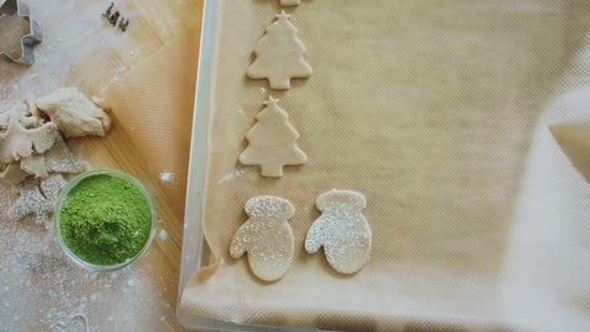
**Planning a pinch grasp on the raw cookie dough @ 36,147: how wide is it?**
~101 millimeters.

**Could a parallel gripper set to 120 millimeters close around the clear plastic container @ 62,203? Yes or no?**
Yes.

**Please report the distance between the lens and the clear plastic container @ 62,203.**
~666 millimeters.

